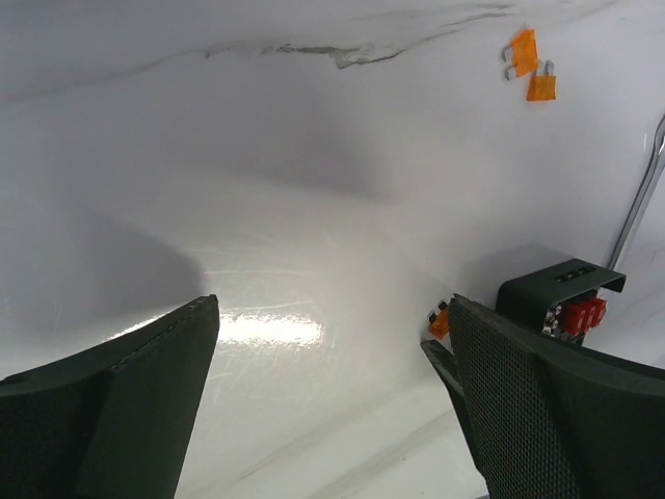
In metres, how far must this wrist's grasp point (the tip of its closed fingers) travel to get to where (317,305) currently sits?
0.037

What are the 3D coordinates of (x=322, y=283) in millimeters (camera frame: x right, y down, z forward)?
(-4, 14, 184)

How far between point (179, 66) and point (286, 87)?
0.037 metres

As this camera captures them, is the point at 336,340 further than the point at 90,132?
Yes

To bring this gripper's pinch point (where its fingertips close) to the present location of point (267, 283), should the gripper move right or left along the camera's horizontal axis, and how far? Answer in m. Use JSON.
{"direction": "left", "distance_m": 0.021}

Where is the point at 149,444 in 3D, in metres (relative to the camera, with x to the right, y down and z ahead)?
(-0.044, 0.046, 0.097)

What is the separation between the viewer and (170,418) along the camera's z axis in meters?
0.110

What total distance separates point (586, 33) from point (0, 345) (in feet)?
0.973

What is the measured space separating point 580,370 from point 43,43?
0.152m

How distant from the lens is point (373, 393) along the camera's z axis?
228 mm

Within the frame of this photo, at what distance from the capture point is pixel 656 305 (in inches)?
16.16

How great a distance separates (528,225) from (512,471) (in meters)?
0.184

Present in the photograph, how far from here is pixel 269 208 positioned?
0.520 feet

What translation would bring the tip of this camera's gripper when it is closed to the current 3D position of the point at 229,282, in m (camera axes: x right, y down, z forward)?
(-0.035, -0.006, 0.011)

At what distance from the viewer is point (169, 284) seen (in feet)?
0.489

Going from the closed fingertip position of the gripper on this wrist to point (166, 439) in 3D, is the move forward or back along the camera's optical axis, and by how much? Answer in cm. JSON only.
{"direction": "back", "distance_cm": 4.3}

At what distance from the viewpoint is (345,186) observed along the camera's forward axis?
0.172m

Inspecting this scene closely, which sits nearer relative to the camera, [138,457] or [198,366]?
[138,457]

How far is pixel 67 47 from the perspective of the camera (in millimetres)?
112

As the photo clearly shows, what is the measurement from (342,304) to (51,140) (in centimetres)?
12.9

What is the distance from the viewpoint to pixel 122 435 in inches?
3.35

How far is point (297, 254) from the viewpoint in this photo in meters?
0.172

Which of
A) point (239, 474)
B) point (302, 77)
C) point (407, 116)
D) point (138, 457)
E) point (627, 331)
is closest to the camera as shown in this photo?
point (138, 457)

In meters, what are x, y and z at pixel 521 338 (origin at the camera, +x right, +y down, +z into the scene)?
(0.046, 0.021, 0.100)

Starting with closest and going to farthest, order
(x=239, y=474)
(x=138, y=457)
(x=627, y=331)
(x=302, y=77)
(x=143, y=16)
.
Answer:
(x=138, y=457)
(x=143, y=16)
(x=302, y=77)
(x=239, y=474)
(x=627, y=331)

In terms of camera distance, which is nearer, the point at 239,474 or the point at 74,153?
the point at 74,153

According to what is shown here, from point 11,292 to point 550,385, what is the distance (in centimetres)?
15.0
